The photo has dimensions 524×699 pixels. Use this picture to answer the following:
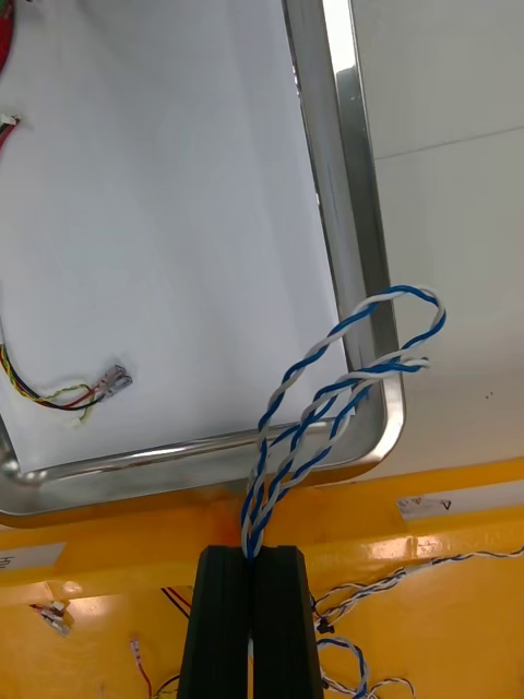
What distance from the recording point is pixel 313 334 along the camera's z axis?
237mm

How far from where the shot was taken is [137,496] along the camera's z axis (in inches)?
9.55

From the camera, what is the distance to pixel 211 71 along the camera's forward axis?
20.0cm

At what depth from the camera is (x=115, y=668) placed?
1.085 ft

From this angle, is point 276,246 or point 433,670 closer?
point 276,246

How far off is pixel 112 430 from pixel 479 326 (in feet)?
0.73

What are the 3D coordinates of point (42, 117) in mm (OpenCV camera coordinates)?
(-103, -113, 208)

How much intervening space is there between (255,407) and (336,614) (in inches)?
6.77

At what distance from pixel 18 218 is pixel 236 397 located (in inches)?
5.97

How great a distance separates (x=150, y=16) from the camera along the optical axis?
0.634 feet

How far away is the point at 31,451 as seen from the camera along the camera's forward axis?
0.887ft

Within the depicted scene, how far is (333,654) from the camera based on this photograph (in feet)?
1.04

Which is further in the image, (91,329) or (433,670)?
(433,670)

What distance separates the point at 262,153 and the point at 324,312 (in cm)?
8.7

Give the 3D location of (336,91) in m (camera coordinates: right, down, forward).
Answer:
(0.034, -0.105, 0.174)

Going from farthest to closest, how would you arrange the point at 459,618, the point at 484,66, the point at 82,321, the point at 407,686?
the point at 407,686 → the point at 459,618 → the point at 82,321 → the point at 484,66

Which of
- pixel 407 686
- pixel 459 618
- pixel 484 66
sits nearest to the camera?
pixel 484 66

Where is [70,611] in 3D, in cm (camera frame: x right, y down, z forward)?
(-13.4, 19.3, 31.3)

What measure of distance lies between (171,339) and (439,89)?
0.18 metres

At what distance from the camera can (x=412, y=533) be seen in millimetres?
202

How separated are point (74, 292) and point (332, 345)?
145 mm

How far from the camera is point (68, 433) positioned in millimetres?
264

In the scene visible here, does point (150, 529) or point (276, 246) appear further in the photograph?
point (150, 529)
